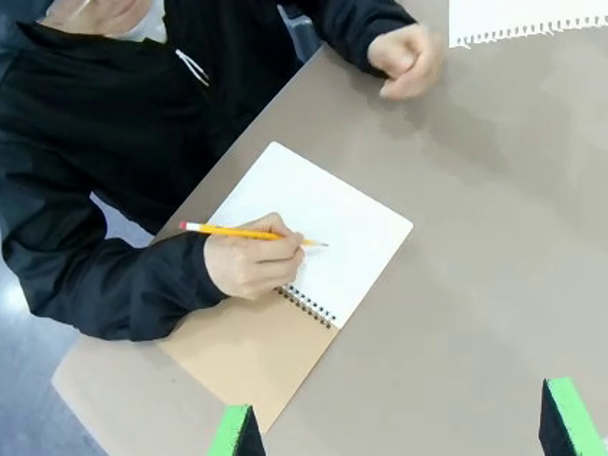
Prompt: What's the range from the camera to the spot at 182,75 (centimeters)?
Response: 59.6

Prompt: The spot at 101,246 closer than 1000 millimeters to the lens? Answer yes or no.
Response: yes

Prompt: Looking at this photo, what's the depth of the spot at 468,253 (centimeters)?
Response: 53.7

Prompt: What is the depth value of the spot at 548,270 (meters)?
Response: 0.507

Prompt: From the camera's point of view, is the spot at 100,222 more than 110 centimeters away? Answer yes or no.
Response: no

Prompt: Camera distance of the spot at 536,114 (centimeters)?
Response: 56.9

